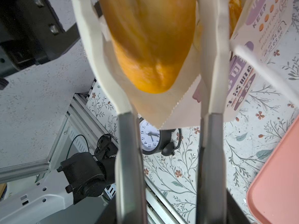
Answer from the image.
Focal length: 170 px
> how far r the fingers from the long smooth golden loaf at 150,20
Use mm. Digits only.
88
